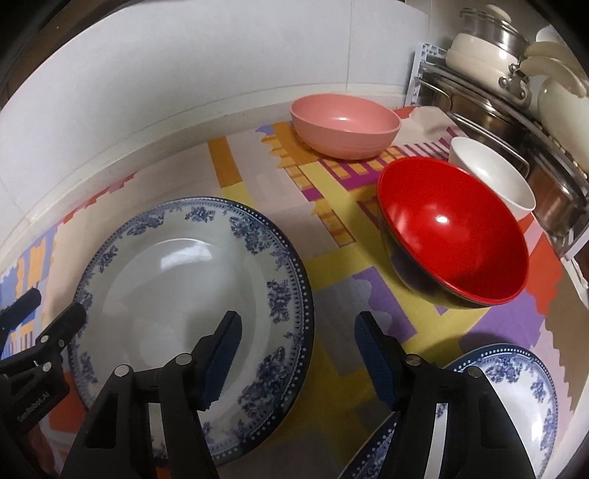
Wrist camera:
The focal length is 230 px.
Prompt: Give a pixel on the pink bowl, and its distance along the optical axis in m.
Response: (346, 123), 0.260 meters

Prompt: Taking 0.3 meters as the threshold, is the colourful patterned mat near (331, 228) beyond it from the camera?
Response: no

Prompt: Locate a red bowl with one point.
Response: (453, 236)

Prompt: At which pixel can you see a large blue-and-white plate, and how far away, in m?
Response: (184, 295), 0.150 meters

Prompt: Now find how far the spot at (363, 80) is from the spot at (396, 123). Use a full sentence.
Response: The estimated distance from the spot at (363, 80) to the spot at (396, 123) is 0.157 meters.

